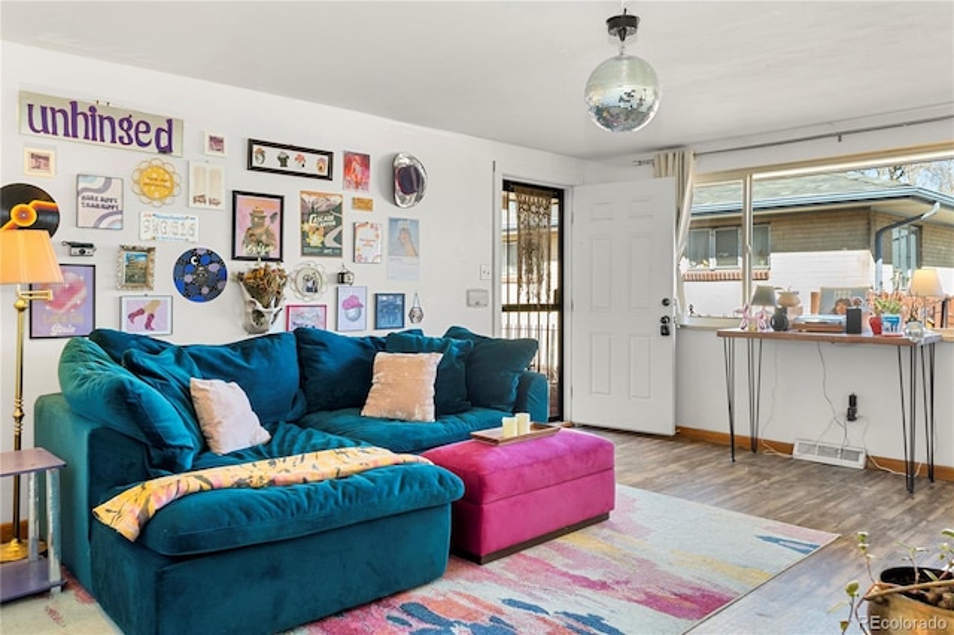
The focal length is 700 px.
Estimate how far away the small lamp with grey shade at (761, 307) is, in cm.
508.2
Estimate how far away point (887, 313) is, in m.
4.656
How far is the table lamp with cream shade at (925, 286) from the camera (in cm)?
449.6
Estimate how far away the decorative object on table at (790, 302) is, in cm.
512.1
